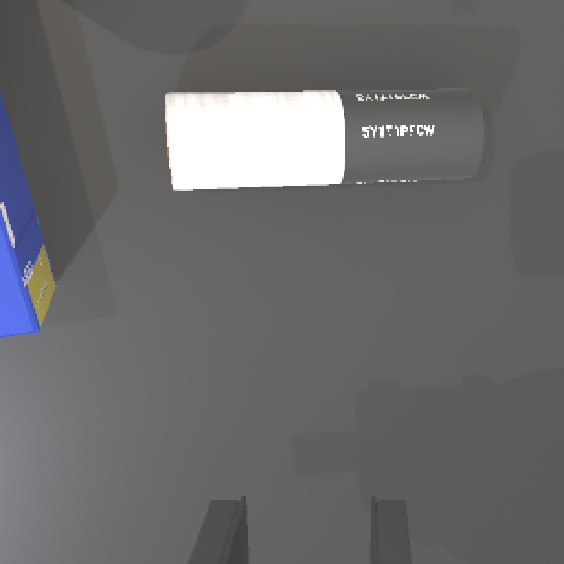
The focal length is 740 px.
The distance of the spot at pixel (460, 377) from the battery at (322, 136) is about 92 millimetres.
The depth at the battery at (322, 136) is 160 millimetres.
The z-distance from the camera to the spot at pixel (373, 184) is 188 millimetres.
The distance between the lens and the spot at pixel (41, 518) is 217 millimetres.
